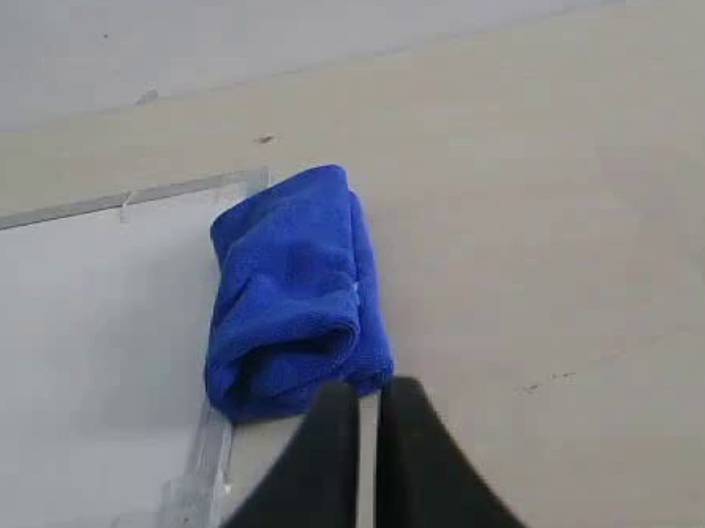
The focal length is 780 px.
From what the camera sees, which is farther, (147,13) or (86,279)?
(147,13)

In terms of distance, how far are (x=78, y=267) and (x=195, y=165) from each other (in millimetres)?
122

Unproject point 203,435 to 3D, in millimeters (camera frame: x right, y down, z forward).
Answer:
(-69, 79, 365)

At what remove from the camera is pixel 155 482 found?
13.79 inches

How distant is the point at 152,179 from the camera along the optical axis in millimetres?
576

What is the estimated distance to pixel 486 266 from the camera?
0.415 metres

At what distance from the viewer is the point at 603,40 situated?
1.951 feet

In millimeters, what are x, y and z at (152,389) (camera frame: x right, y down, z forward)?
(-100, 62, 397)

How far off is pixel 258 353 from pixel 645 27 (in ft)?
1.393

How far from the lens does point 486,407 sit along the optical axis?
34.1cm

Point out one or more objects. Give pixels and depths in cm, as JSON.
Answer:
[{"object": "blue cloth", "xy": [294, 296], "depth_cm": 38.5}, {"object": "whiteboard", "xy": [27, 354], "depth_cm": 44.3}]

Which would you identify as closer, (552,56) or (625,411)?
(625,411)

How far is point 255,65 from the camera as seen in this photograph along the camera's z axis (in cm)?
66.8

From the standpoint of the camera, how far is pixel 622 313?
366 millimetres

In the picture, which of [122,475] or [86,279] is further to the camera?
[86,279]

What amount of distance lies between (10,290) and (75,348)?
94 mm

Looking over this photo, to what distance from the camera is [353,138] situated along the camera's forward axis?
55.9 centimetres

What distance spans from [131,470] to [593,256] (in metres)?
0.247
